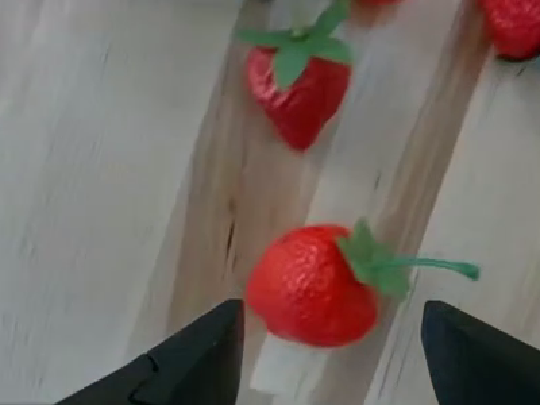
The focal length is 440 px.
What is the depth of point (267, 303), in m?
0.132
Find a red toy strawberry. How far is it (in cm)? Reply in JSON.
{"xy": [297, 62], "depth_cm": 12.2}
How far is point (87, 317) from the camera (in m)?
0.142
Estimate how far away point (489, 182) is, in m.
0.162
